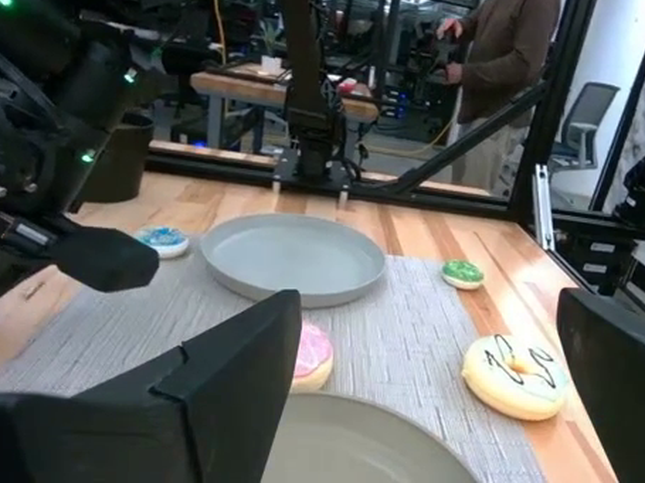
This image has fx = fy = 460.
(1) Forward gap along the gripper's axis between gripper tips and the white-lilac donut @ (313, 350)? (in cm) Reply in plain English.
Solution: The white-lilac donut @ (313, 350) is 18.8 cm ahead.
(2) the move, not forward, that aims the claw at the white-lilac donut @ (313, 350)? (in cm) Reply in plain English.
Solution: Go 6.7 cm to the left and 13.8 cm down.
